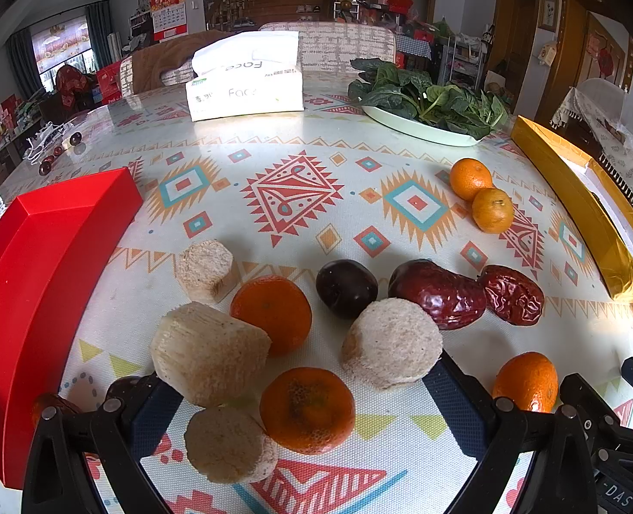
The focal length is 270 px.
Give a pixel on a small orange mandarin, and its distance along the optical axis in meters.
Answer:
[307, 410], 0.075 meters

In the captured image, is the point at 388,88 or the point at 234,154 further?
the point at 388,88

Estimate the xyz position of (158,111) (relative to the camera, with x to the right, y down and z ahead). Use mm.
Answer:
(-258, -245, 335)

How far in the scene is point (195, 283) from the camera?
0.115m

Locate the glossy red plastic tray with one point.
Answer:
[29,280]

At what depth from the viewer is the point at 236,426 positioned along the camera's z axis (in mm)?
69

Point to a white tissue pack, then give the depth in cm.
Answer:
[244, 90], 25.3 cm

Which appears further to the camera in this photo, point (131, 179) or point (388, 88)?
point (388, 88)

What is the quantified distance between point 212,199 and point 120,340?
11.5 centimetres

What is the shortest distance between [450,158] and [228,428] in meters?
0.279

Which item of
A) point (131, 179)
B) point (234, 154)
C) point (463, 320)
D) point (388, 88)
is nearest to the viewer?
point (463, 320)

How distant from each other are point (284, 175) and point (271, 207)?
39mm

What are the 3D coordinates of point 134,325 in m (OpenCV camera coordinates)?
(-0.099, 0.036, 0.116)

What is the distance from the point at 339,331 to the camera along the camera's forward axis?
0.120m

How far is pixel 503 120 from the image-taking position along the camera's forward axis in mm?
239

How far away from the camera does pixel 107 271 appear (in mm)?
137

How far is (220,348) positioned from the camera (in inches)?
2.90

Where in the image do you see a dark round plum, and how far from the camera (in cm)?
(346, 287), 11.1 cm

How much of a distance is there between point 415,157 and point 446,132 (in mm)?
54

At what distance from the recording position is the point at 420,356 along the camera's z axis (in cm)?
8.3

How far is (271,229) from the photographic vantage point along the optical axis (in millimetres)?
161
